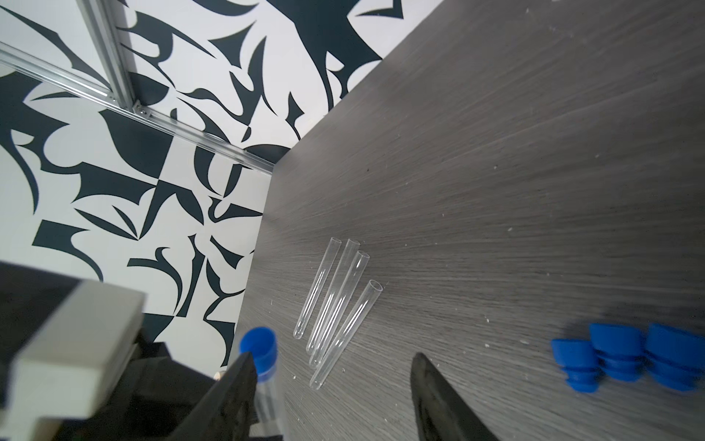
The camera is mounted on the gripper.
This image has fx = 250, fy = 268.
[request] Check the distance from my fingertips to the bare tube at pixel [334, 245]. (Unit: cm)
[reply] 25.8
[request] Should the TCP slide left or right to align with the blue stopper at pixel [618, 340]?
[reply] right
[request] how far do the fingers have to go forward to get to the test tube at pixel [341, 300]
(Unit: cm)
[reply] 16.6
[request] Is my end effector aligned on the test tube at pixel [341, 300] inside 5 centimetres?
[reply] No.
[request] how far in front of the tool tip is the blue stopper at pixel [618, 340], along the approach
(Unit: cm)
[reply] 1.2
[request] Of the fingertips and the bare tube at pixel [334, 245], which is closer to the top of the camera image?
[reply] The bare tube at pixel [334, 245].
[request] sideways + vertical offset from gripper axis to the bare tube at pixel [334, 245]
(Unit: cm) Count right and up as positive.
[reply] [-1.2, -9.7]
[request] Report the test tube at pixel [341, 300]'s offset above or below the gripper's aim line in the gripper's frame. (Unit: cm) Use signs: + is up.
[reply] -12.5
